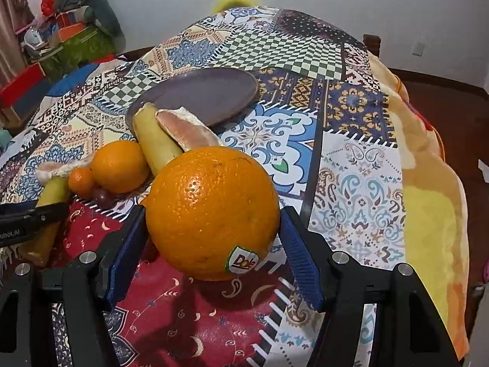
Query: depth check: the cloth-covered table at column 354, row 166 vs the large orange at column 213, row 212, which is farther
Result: The cloth-covered table sits farther back.
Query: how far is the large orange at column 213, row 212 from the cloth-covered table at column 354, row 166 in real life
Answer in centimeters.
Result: approx 18.9 cm
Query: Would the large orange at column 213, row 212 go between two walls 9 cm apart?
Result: Yep
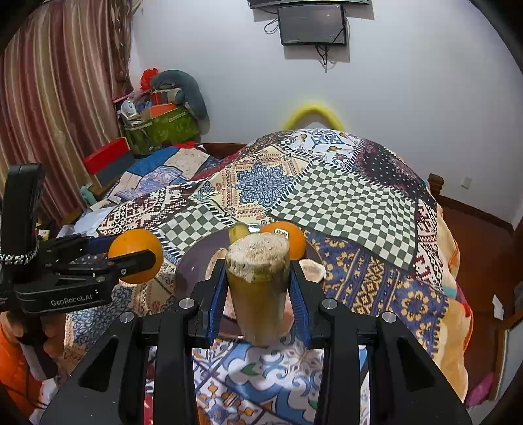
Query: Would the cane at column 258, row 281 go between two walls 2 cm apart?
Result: Nope
